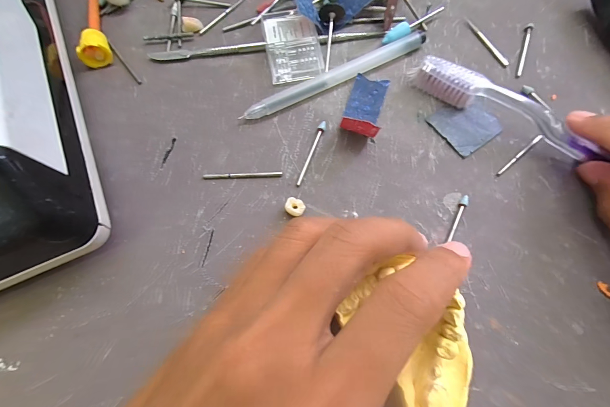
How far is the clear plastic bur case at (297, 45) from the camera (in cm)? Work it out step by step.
Opposite edges: (287, 15), (300, 81)
Actual span across the line of sight ≈ 4.3 cm
Span in pixels = √((300 − 287)² + (81 − 15)²) = 67 px
Focal length ≈ 290 px
Depth = focal length × actual span ÷ span in pixels = 290 × 4.3 ÷ 67 = 18.6 cm
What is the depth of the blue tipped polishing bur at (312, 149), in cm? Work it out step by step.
Opposite edges: (325, 121), (295, 185)
Actual span across the line of sight ≈ 4.0 cm
Span in pixels = √((325 − 295)² + (185 − 121)²) = 71 px
Depth = focal length × actual span ÷ span in pixels = 290 × 4.0 ÷ 71 = 16.3 cm
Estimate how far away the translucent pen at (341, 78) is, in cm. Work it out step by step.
Opposite edges: (240, 118), (425, 36)
Actual span across the line of sight ≈ 12.5 cm
Span in pixels = √((425 − 240)² + (118 − 36)²) = 202 px
Depth = focal length × actual span ÷ span in pixels = 290 × 12.5 ÷ 202 = 17.9 cm
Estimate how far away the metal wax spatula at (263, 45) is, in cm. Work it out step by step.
Opposite edges: (148, 58), (381, 34)
Actual span across the line of sight ≈ 15.3 cm
Span in pixels = √((381 − 148)² + (58 − 34)²) = 234 px
Depth = focal length × actual span ÷ span in pixels = 290 × 15.3 ÷ 234 = 19.0 cm
